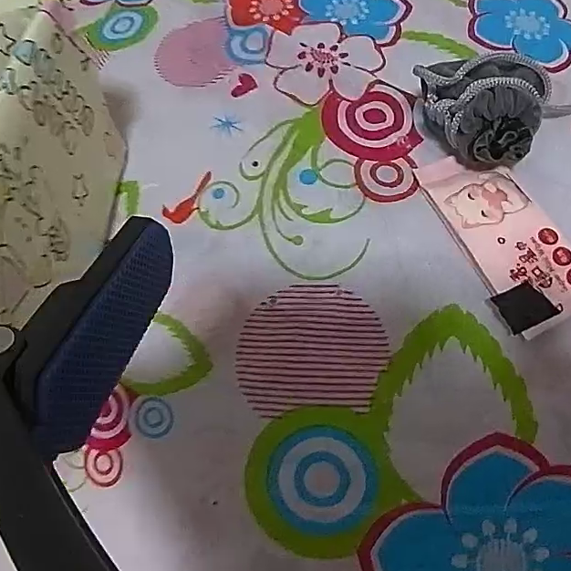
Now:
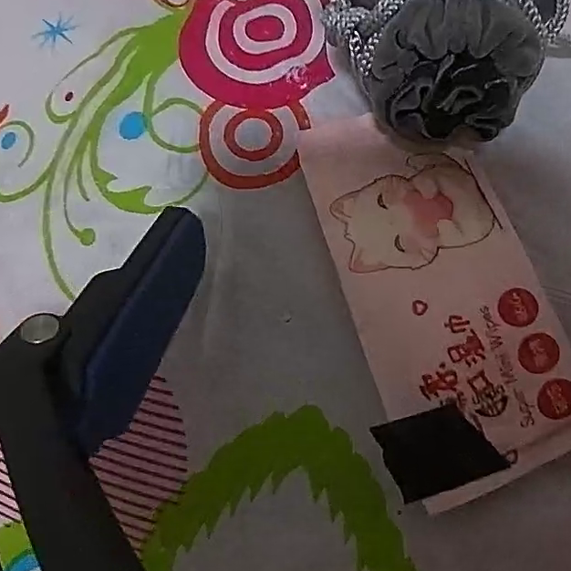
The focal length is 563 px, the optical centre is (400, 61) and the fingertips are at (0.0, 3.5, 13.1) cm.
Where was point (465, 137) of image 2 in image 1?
[508, 158]
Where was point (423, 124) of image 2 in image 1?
[490, 153]
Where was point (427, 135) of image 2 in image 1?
[490, 159]
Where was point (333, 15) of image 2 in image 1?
[432, 104]
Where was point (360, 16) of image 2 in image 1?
[450, 103]
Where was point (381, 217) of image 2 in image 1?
[471, 203]
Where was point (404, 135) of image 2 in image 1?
[477, 162]
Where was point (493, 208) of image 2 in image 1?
[524, 193]
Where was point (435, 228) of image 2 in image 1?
[500, 205]
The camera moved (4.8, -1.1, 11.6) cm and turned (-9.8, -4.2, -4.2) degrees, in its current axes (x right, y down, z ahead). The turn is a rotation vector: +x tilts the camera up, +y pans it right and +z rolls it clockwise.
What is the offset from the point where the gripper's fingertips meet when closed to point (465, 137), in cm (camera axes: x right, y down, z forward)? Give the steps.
Match in image 1: (508, 158)
Lens distortion: small
With the camera's turn undone = (508, 158) rotated by (9.8, 4.2, 4.2) degrees = (546, 71)
Disparity in x = 546 - 465 = 81 px
Pixels from centre = 546 - 400 = 146 px
Depth = (focal length * move right - pixels from centre * move ahead) / disparity = (563 * 4.8 - 146 * 11.6) / 81 = (2702.4 - 1693.6) / 81 = 1008.8 / 81 = 12.5 cm
Right of the camera = (x - centre x) * depth / focal length = (465 - 400) * 12.5 / 563 = 1.4 cm
Down from the camera = (y - centre y) * depth / focal length = (137 - 61) * 12.5 / 563 = 1.7 cm
From the fingertips = (right, down, depth) - fingertips = (1.4, 1.7, 12.5) - (0.0, 3.5, 13.1) = (1.4, -1.8, -0.6) cm
Would the fingertips close on that exact spot? no
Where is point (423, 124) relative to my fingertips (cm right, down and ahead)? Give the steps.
Match in image 1: (490, 153)
Lens distortion: small
With the camera's turn undone = (490, 153) rotated by (9.8, 4.2, 4.2) degrees = (528, 64)
Disparity in x = 528 - 423 = 105 px
Pixels from centre = 528 - 400 = 128 px
Depth = (focal length * move right - pixels from centre * move ahead) / disparity = (563 * 4.8 - 128 * 11.6) / 105 = (2702.4 - 1484.8) / 105 = 1217.6 / 105 = 11.6 cm
Right of the camera = (x - centre x) * depth / focal length = (423 - 400) * 11.6 / 563 = 0.5 cm
Down from the camera = (y - centre y) * depth / focal length = (124 - 61) * 11.6 / 563 = 1.3 cm
From the fingertips = (right, down, depth) - fingertips = (0.5, 1.3, 11.6) - (0.0, 3.5, 13.1) = (0.5, -2.2, -1.5) cm
Would the fingertips close on that exact spot? no
